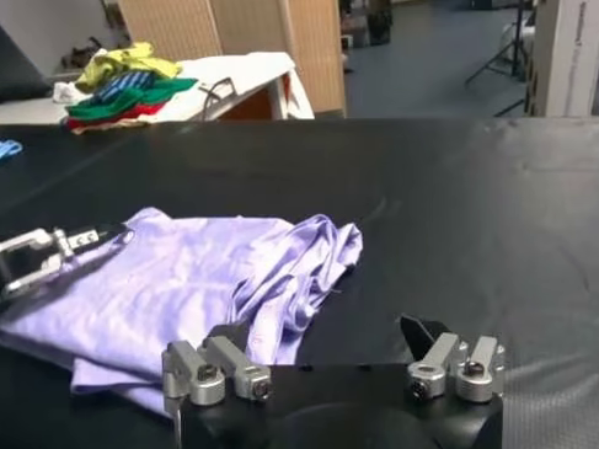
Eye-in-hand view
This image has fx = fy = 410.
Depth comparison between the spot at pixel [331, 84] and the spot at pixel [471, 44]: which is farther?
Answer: the spot at pixel [471, 44]
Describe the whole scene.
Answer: A crumpled lavender garment lies on a black surface, with metal gripper parts at the left and bottom of the view. Behind it, a pile of colourful cloth sits on a white-covered table. Further back there is a grey floor, tan panels and a dark stand.
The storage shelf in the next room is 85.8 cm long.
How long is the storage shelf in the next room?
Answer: 85.8 cm
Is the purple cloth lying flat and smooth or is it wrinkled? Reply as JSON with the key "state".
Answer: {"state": "wrinkled"}
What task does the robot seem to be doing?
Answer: Folding or handling laundry
